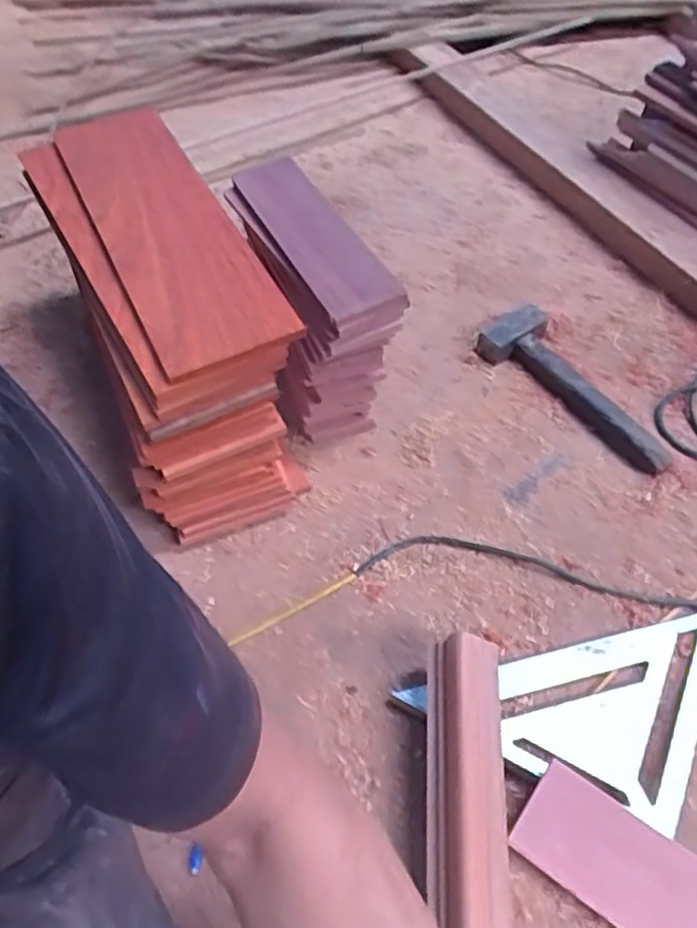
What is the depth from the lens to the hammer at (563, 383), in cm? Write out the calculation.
Edge pixels: (482, 326), (671, 463)
Actual span across the view ≈ 34.6 cm
Span in the image = √((671 − 482)² + (463 − 326)²) = 233 px
Focal length ≈ 650 px
Distance from the camera = focal length × actual span / span in the image = 650 × 34.6 / 233 = 96.5 cm
